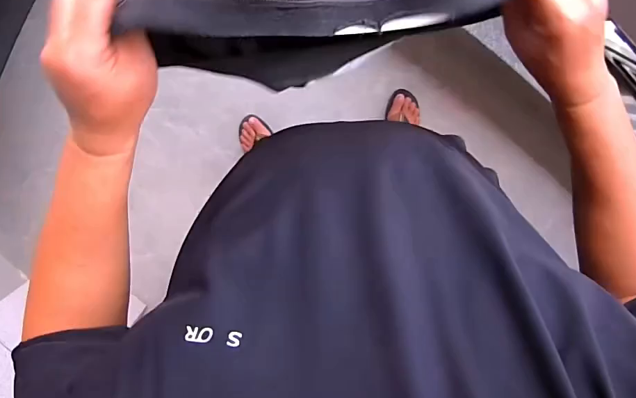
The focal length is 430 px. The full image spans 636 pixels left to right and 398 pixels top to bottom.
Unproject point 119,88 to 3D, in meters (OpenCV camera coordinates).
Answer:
(-0.127, -0.070, 0.247)

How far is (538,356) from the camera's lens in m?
0.17

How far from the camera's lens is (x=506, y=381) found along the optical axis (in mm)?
169

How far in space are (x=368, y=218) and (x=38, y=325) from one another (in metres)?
0.29

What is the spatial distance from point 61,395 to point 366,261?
0.645ft

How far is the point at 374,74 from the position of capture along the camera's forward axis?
1296 millimetres

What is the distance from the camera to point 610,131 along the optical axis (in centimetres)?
27.8

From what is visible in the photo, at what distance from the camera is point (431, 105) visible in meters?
1.30

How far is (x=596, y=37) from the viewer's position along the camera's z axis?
23.9 centimetres

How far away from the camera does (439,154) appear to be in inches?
11.77

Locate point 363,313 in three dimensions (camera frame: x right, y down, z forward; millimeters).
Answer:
(23, 57, 209)

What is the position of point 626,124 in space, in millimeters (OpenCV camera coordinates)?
(257, -58, 283)

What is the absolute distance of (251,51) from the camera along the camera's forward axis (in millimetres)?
276

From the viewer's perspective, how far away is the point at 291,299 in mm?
222

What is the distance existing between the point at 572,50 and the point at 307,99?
3.534 feet
